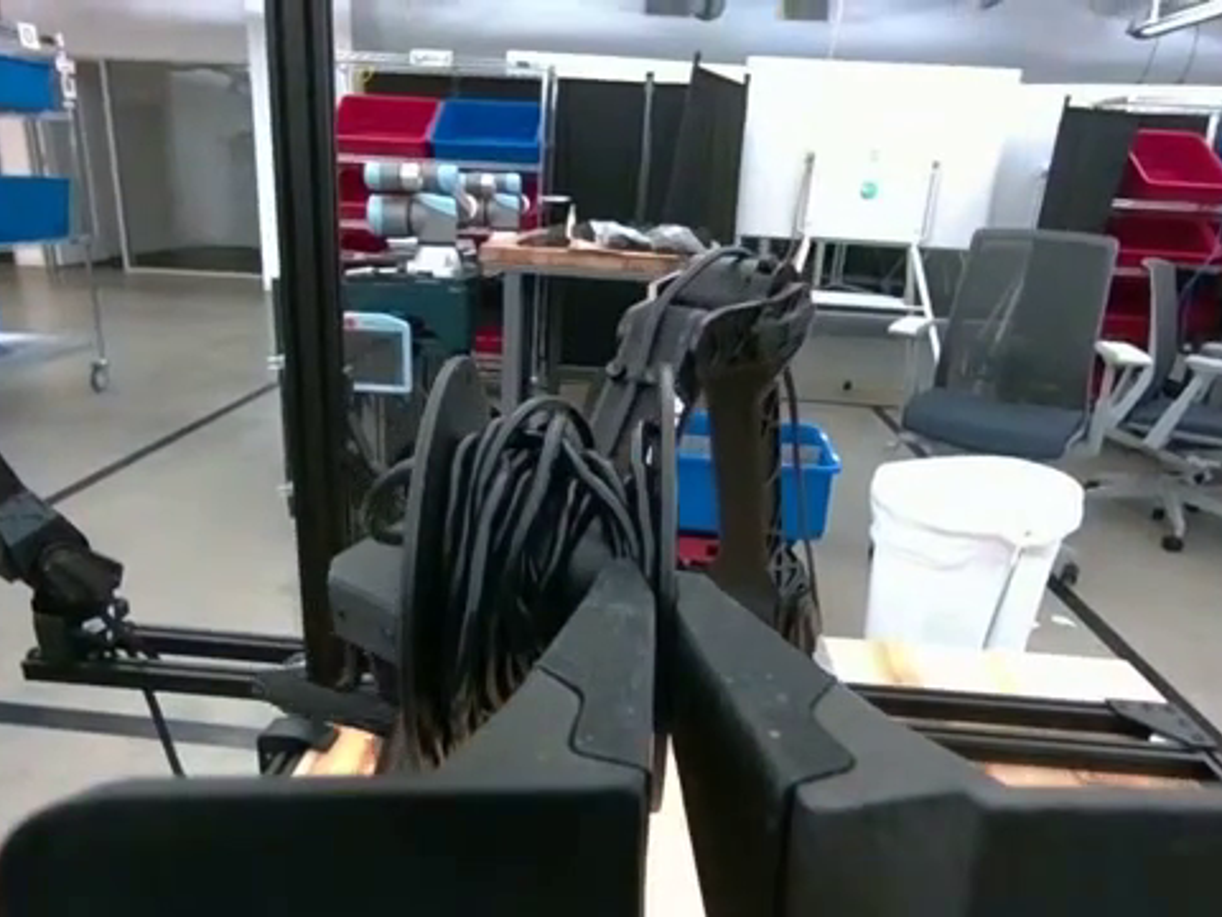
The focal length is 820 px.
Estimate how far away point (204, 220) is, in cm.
589.7
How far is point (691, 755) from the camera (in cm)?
8.5
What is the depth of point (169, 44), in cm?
506.6
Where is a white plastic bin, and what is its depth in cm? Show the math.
Location: (976, 513)
Edge pixels: (877, 548), (1057, 555)
Size in pixels = sqrt((1057 - 877)^2 + (555 - 548)^2) = 180 px
Real size ≈ 38.1 cm
Distance = focal length * real size / size in pixels = 820 * 38.1 / 180 = 173.6 cm
